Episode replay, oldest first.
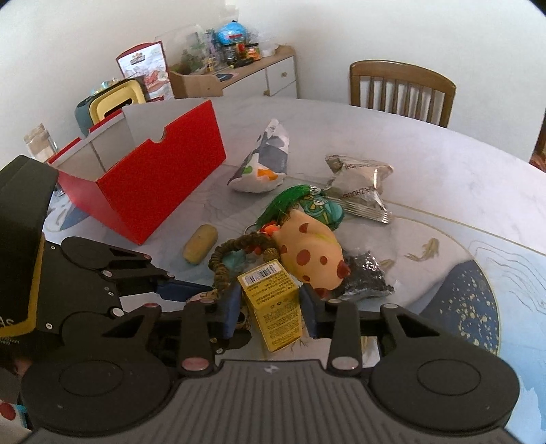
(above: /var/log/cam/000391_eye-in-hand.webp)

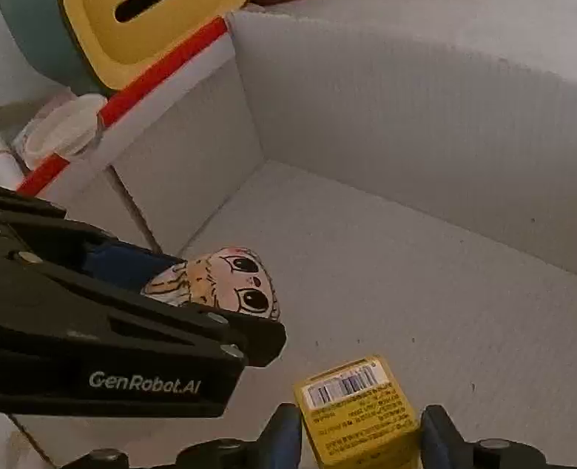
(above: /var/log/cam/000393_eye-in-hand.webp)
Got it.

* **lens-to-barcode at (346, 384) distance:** 0.122 metres
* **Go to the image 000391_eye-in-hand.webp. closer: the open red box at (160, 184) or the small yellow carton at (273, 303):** the small yellow carton
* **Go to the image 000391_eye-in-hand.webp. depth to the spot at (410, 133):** 0.405 metres
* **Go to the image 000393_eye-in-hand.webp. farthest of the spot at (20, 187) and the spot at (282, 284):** the spot at (282, 284)
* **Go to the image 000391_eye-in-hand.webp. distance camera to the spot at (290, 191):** 0.262 metres
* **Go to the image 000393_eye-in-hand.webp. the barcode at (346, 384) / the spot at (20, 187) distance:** 0.183 metres
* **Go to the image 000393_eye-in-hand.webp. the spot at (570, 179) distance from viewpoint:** 0.219 metres
